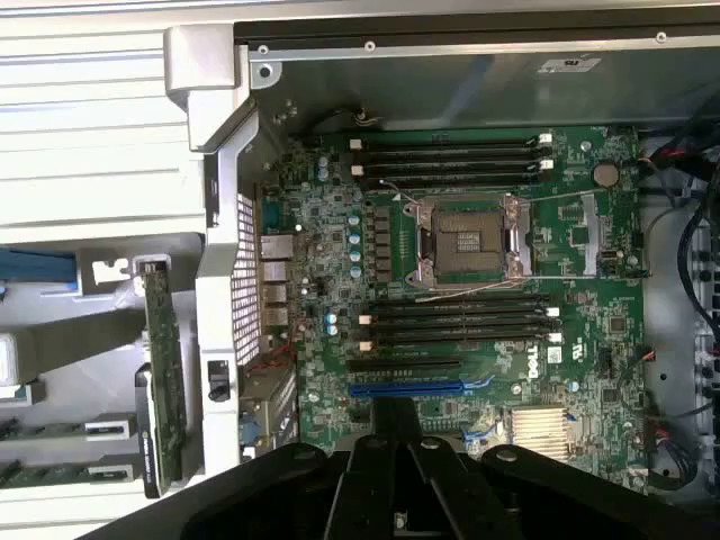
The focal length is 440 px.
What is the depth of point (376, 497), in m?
0.083
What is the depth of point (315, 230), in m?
0.358
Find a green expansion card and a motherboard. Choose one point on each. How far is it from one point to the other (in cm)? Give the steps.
Green expansion card: at (159, 379), depth ~ 30.8 cm
Motherboard: at (458, 272), depth ~ 35.7 cm
Offset in the image plane ~ 23.2 cm
Depth offset = 35.7 - 30.8 = 4.9 cm
Total distance = sqrt(offset in the image plane**2 + depth offset**2) = sqrt(23.2**2 + 4.9**2) = 23.7 cm
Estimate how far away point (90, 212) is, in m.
0.381
